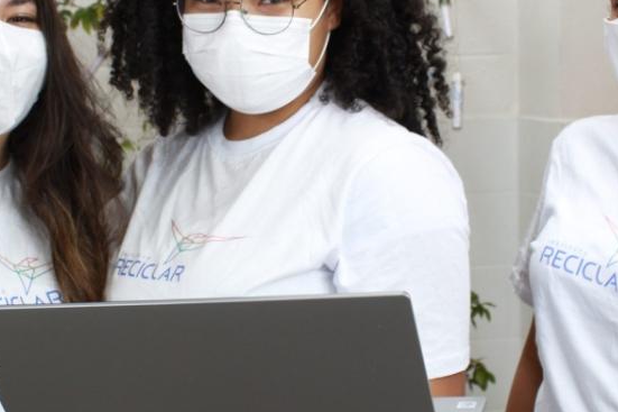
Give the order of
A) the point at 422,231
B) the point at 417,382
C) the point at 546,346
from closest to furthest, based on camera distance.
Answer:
the point at 417,382, the point at 422,231, the point at 546,346

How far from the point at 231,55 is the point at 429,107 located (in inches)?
12.3

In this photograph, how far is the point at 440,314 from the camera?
131 cm

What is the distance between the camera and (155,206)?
60.8 inches

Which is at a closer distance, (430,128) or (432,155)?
(432,155)

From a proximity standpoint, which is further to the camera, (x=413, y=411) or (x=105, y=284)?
(x=105, y=284)

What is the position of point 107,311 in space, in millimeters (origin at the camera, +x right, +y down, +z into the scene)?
(-186, 97, 1103)

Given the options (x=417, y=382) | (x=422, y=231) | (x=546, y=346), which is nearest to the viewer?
(x=417, y=382)

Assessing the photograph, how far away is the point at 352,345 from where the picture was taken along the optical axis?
1.08m

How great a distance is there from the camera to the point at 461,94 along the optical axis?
3.25m

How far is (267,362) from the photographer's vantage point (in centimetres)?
110

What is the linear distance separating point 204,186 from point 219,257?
0.14 metres

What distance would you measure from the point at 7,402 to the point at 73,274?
0.33 metres

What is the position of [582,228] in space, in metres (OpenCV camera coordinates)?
(0.35, 0.03, 1.55)

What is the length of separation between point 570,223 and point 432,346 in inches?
14.0

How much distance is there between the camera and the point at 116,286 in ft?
4.93

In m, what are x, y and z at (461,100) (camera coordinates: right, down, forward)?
(0.42, -0.29, 3.26)

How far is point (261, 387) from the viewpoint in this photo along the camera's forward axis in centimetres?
112

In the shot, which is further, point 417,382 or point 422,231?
point 422,231

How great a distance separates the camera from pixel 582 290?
150 centimetres

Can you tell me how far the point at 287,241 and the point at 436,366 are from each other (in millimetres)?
216

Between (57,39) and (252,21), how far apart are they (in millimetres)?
317

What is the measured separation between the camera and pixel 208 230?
1.43 m
